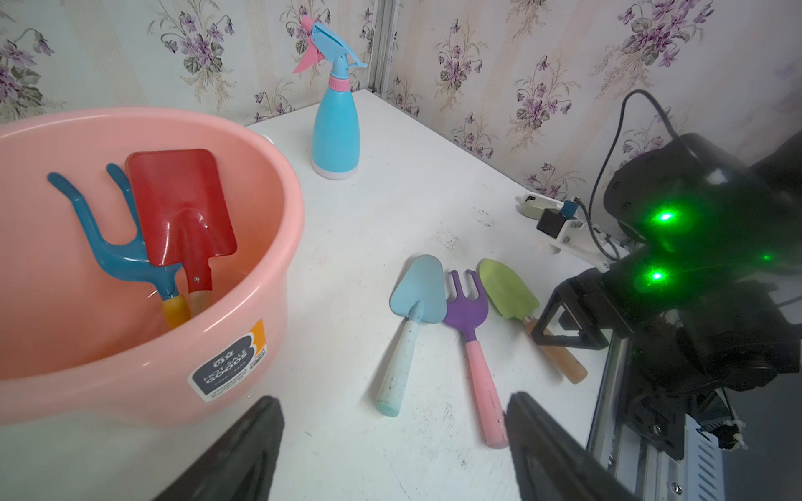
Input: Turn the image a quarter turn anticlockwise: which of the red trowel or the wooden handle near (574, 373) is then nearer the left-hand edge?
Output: the red trowel
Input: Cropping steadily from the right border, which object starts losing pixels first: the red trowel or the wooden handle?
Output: the wooden handle
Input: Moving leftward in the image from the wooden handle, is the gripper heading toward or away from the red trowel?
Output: toward
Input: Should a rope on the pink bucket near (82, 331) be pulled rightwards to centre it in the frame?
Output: yes
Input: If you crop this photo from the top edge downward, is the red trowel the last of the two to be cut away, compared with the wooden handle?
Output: no
